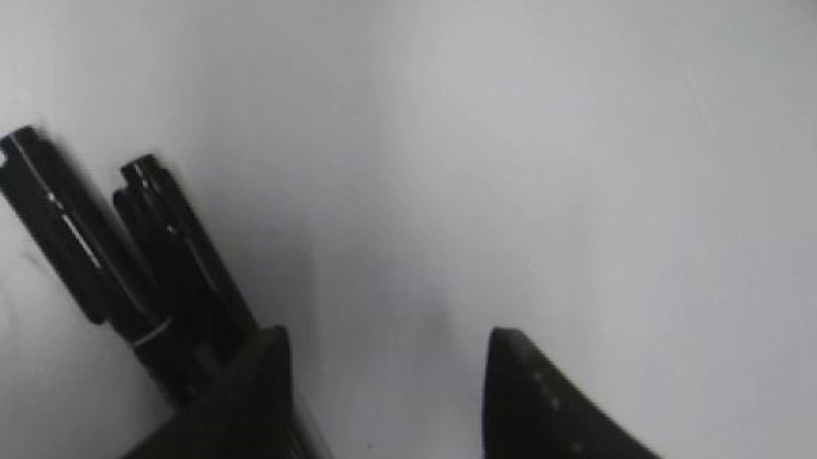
If the end effector should aim straight at the pens at (167, 254), what in-plane move is needed? Round it.
The sideways and vertical offset from the gripper's axis to the pens at (167, 254) is 5 cm to the left and 1 cm up.
Is the gripper going to be short of the pens at (167, 254) even after moving 1 cm in the direction it points?
Yes.
